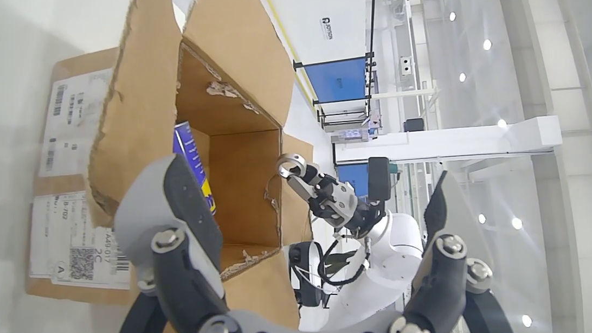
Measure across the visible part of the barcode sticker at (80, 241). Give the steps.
Real size ≈ 7.9 cm
Opposite edges: (79, 285), (83, 192)
Size in pixels = sqrt((83 - 79)^2 + (285 - 192)^2) = 93 px
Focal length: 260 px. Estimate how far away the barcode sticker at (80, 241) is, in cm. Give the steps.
Depth = focal length * real size / size in pixels = 260 * 7.9 / 93 = 22.1 cm
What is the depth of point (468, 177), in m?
6.278
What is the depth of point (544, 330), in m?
4.329
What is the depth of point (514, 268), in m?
5.005
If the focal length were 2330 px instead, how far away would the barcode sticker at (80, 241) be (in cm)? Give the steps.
Depth = focal length * real size / size in pixels = 2330 * 7.9 / 93 = 197.9 cm
